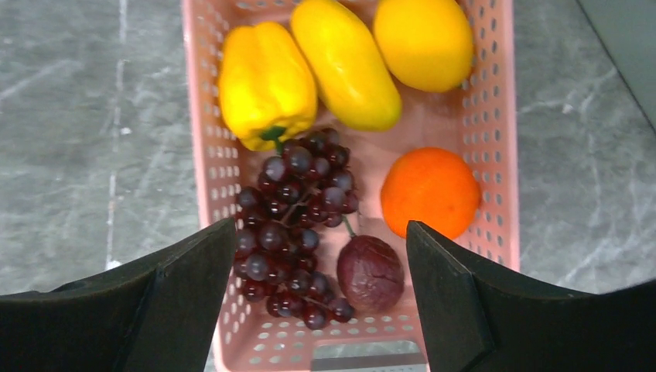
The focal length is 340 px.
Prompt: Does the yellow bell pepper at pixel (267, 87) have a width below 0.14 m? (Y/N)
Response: Y

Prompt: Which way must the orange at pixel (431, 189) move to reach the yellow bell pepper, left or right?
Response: left

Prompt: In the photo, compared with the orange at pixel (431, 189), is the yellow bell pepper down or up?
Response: up

